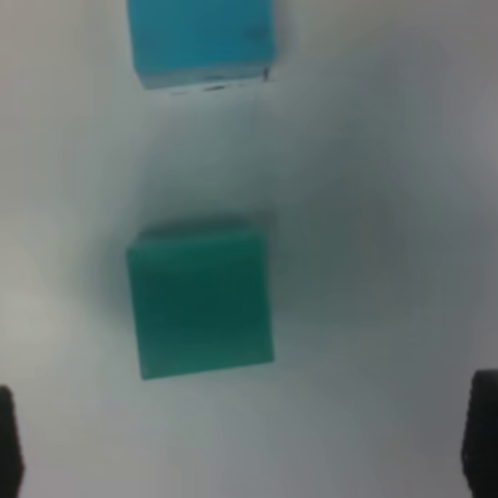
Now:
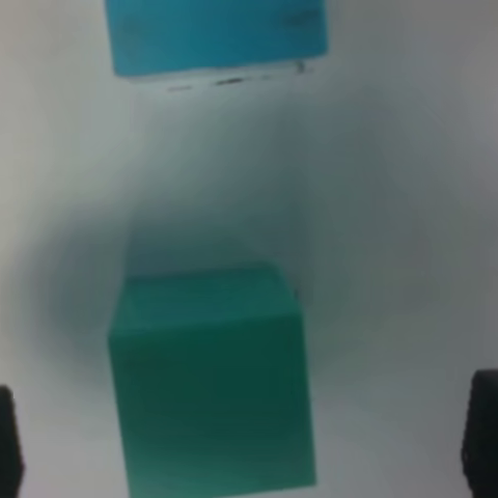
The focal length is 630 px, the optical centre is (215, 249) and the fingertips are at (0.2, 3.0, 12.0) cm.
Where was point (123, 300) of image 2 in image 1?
[139, 237]
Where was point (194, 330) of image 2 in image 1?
[188, 246]
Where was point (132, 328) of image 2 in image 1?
[143, 246]
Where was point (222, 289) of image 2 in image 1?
[209, 232]
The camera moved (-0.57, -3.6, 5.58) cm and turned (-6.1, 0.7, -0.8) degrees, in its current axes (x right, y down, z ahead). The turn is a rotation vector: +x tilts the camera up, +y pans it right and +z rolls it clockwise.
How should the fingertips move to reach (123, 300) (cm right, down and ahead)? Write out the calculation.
In image 1: (139, 237)
Lens distortion: small
Without the rotation = (139, 237) rotated by (6.1, -0.7, 0.8) degrees = (131, 168)
Parallax in y = 168 - 300 = -132 px
Pixels from centre = 168 - 249 = -81 px
Depth = (focal length * move down - pixels from centre * move ahead) / parallax = (630 * (-3.6) - (-81) * 5.58) / (-132) = (-2268 - (-451.98)) / (-132) = -1816.02 / (-132) = 13.8 cm
Right of the camera = (x - centre x) * depth / focal length = (123 - 215) * 13.8 / 630 = -2.0 cm
Down from the camera = (y - centre y) * depth / focal length = (300 - 249) * 13.8 / 630 = 1.1 cm
Offset = (right, down, depth) - fingertips = (-2.0, 1.1, 13.8) - (0.2, 3.0, 12.0) = (-2.2, -1.9, 1.8) cm
Would the fingertips close on that exact spot? no
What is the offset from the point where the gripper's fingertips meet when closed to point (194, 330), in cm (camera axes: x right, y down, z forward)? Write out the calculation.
In image 1: (188, 246)
Lens distortion: small
Without the rotation = (188, 246) rotated by (6.1, -0.7, 0.8) degrees = (181, 178)
Parallax in y = 178 - 330 = -152 px
Pixels from centre = 178 - 249 = -71 px
Depth = (focal length * move down - pixels from centre * move ahead) / parallax = (630 * (-3.6) - (-71) * 5.58) / (-152) = (-2268 - (-396.18)) / (-152) = -1871.82 / (-152) = 12.3 cm
Right of the camera = (x - centre x) * depth / focal length = (194 - 215) * 12.3 / 630 = -0.4 cm
Down from the camera = (y - centre y) * depth / focal length = (330 - 249) * 12.3 / 630 = 1.6 cm
Offset = (right, down, depth) - fingertips = (-0.4, 1.6, 12.3) - (0.2, 3.0, 12.0) = (-0.6, -1.4, 0.3) cm
Would the fingertips close on that exact spot? maybe
